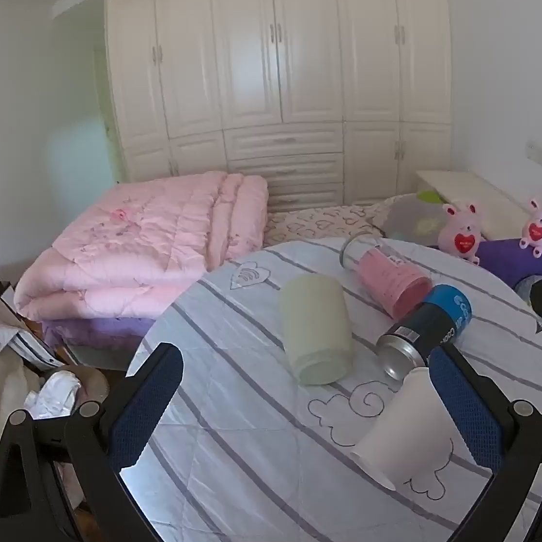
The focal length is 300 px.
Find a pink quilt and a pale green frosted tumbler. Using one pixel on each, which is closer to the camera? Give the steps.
Pink quilt: pixel (150, 239), depth ≈ 92.8 cm
Pale green frosted tumbler: pixel (311, 304), depth ≈ 30.3 cm
Comparison: 30.3 < 92.8
Closer: pale green frosted tumbler
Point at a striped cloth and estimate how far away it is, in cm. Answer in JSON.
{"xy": [244, 477], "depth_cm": 20.4}
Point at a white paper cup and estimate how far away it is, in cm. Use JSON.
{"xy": [411, 433], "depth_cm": 18.4}
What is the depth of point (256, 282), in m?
0.44
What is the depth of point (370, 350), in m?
0.33
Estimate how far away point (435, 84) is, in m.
1.63
